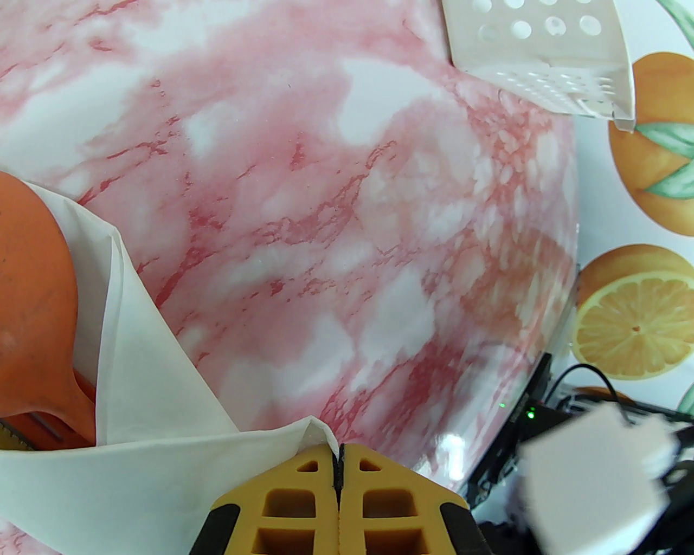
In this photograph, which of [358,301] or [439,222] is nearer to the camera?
[358,301]

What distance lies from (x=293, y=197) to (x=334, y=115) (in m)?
0.029

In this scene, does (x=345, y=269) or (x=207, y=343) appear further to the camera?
(x=345, y=269)

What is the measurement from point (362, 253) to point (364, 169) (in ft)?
0.089

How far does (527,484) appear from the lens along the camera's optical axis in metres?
0.073

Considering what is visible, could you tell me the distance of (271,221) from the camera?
0.092 meters

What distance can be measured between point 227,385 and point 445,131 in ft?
0.420

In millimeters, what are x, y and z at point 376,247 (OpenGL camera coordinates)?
(13, 11, -122)

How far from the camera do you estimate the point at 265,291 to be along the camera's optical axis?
0.095m

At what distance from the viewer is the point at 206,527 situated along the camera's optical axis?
52mm

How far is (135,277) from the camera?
67mm

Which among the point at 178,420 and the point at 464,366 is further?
the point at 464,366

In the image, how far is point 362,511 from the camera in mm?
61

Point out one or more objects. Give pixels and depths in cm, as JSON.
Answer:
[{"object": "spoon", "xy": [32, 303], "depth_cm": 4.8}, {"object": "paper napkin", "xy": [152, 395], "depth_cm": 7.0}]

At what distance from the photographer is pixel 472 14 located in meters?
0.116

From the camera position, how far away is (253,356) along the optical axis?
96 mm

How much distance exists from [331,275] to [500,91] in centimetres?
16.3

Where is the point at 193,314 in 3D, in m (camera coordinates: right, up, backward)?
(-0.034, -0.008, -0.081)
